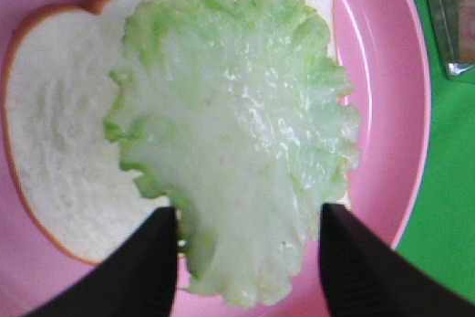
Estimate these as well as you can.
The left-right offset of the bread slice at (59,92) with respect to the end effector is 6 centimeters left.
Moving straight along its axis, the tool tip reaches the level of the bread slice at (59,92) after 4 centimeters.
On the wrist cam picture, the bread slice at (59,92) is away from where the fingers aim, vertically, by 3 centimeters up.
